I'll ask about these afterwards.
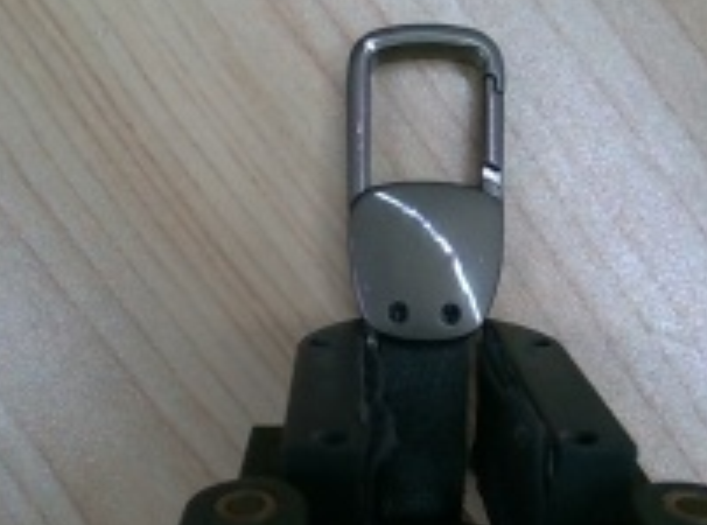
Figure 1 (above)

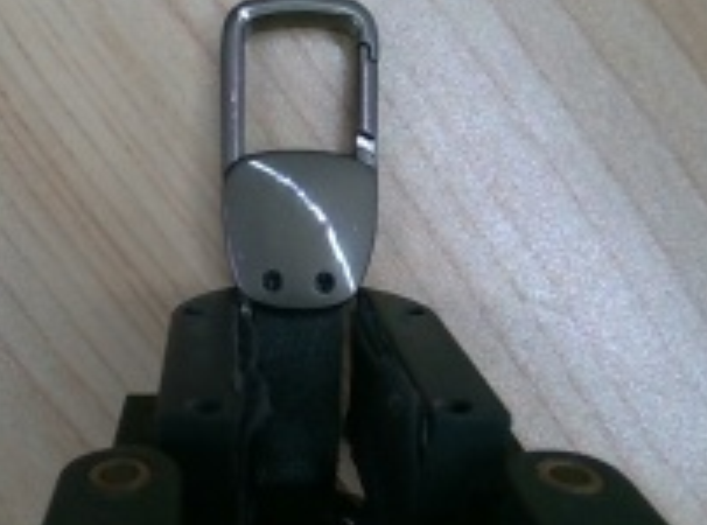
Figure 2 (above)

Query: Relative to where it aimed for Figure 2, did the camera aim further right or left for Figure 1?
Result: left
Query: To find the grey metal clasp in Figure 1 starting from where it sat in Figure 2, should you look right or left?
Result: right
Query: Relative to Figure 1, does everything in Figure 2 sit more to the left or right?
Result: left
